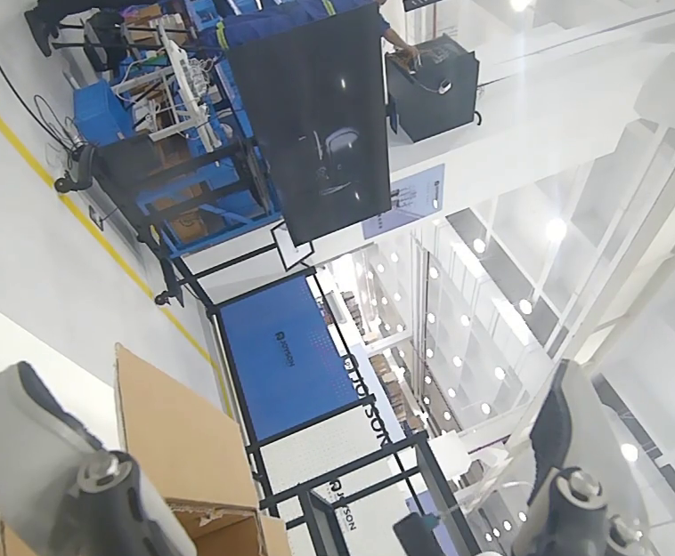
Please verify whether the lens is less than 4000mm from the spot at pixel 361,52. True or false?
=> true
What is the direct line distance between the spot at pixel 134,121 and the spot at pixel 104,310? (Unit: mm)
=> They're about 1836mm apart.
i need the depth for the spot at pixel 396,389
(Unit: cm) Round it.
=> The depth is 708cm.
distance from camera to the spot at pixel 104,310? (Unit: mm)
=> Roughly 2167mm from the viewpoint.
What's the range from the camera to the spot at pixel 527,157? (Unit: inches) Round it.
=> The spot at pixel 527,157 sits about 171in away.
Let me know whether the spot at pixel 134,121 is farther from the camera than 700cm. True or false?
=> false
